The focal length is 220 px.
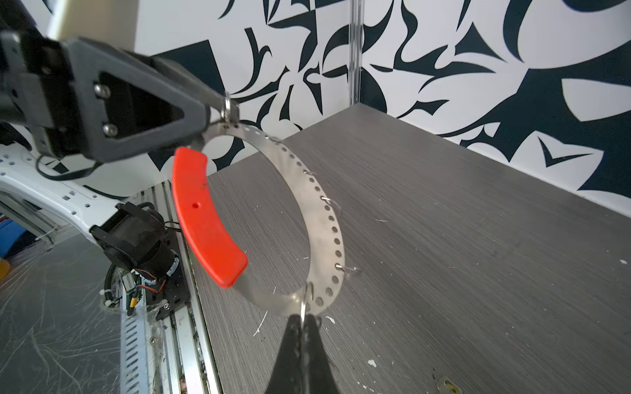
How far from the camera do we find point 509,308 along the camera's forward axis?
32.3 centimetres

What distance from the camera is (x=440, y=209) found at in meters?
0.458

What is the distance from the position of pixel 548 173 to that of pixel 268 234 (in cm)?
62.9

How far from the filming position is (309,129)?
2.497ft

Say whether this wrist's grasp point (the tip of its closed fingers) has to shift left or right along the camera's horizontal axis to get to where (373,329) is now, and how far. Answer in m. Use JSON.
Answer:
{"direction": "right", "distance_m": 0.109}

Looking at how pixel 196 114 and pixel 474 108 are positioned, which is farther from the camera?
pixel 474 108

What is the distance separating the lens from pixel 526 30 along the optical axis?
431 mm

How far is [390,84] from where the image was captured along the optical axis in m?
0.730

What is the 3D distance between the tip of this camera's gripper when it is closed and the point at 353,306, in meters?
0.297

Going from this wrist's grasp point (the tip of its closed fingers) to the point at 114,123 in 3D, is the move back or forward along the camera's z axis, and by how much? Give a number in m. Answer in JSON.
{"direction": "forward", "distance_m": 0.045}

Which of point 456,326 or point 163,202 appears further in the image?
point 163,202

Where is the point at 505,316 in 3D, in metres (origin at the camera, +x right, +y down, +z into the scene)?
(0.296, 0.158, 0.317)

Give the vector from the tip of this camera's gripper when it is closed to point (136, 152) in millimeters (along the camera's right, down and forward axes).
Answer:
(-104, -79, 47)

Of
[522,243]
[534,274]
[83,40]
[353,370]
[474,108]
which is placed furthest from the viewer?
[474,108]

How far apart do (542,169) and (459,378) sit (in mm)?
484

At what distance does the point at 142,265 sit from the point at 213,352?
18.6 centimetres

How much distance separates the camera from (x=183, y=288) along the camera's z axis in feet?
1.357

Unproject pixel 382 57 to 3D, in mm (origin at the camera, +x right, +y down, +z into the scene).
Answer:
(265, -432, 717)

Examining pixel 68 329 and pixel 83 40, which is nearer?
pixel 83 40

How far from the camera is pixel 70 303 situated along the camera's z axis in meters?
0.431

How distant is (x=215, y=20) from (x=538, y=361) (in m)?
0.839

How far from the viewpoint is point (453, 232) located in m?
0.420

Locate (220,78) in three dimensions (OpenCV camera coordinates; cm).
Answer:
(-22.6, -31.6, 61.8)

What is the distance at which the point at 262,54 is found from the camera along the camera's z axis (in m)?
0.641

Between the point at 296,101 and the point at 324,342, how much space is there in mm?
691

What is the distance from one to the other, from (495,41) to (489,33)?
0.069 feet

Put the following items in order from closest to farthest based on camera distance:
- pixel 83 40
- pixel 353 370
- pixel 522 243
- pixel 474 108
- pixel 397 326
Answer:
pixel 83 40
pixel 353 370
pixel 397 326
pixel 522 243
pixel 474 108
